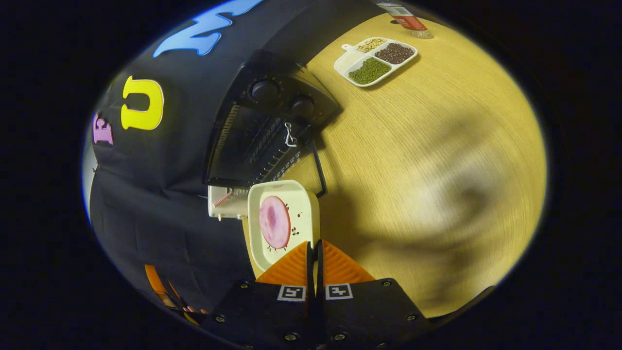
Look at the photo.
> Checking: how far is the wooden table at column 437, row 170 from my camera right now? Give it in meters.
0.136
> Which of these two is further from the camera: the cream plate at column 286, row 195, the surface at column 335, row 151?
surface at column 335, row 151
> Distance between the cream plate at column 286, row 195 and the wooden table at column 437, row 170 please
Give it in meters.
0.181
> Which sits further from the lens, the surface at column 346, row 115 or the surface at column 282, row 81?
surface at column 346, row 115
> Could you estimate how far the surface at column 424, row 206 is from the camera? Give it in meters.
0.144
> Could you estimate how far the surface at column 260, row 263 is from the camera? Give it in meters.
0.188
> what is distance of the surface at column 398, row 174 to the camera
Give it in meters.
0.176
> Estimate the camera's range to the surface at column 181, row 197. Give it in meters.
0.683
